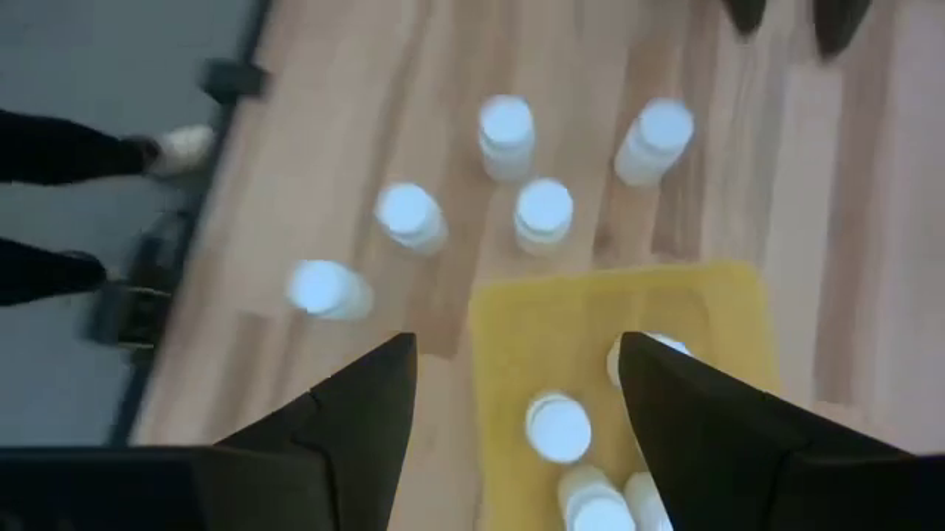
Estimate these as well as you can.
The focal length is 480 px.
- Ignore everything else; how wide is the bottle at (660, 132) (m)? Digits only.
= 0.040
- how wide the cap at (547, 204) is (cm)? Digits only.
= 3.6
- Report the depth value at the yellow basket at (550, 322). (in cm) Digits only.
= 36.8
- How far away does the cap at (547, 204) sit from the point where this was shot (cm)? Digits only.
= 31.4
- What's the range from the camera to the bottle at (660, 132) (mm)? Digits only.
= 320
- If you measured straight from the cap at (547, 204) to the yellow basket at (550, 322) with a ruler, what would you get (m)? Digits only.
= 0.100
